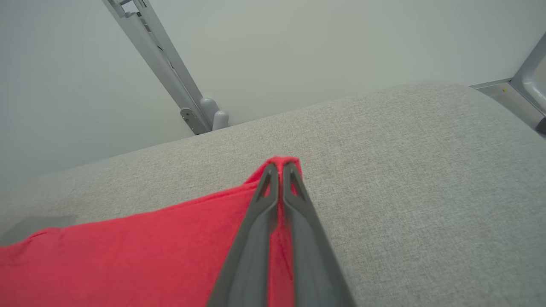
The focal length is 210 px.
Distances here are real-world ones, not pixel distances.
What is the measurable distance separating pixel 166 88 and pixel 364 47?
0.501 metres

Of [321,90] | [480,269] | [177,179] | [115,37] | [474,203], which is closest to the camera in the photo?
[480,269]

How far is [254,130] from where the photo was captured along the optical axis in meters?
0.291

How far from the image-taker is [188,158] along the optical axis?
27.5 cm

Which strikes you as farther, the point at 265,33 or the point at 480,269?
the point at 265,33

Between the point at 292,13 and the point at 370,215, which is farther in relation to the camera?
the point at 292,13

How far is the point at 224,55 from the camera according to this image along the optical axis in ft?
1.614

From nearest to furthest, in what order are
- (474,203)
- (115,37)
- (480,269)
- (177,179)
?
1. (480,269)
2. (474,203)
3. (177,179)
4. (115,37)

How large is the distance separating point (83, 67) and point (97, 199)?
38.7cm

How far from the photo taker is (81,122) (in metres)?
0.571

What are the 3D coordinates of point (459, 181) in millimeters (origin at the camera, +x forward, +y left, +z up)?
(191, -175, -27)

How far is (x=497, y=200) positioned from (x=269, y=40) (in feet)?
1.536

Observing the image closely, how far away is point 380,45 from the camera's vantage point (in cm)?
50.6

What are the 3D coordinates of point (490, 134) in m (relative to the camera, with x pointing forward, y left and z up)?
(0.223, -0.242, 0.020)

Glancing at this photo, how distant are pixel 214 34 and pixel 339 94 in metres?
0.365

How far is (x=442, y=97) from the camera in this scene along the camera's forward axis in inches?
10.75

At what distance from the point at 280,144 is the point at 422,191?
0.497 ft

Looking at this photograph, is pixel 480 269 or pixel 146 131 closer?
pixel 480 269

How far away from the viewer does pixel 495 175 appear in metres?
0.190

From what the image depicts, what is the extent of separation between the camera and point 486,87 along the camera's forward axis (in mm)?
632

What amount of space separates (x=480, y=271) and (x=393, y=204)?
73mm

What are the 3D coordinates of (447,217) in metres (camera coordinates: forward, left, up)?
(0.173, -0.148, -0.055)

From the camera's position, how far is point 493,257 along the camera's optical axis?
5.90 inches
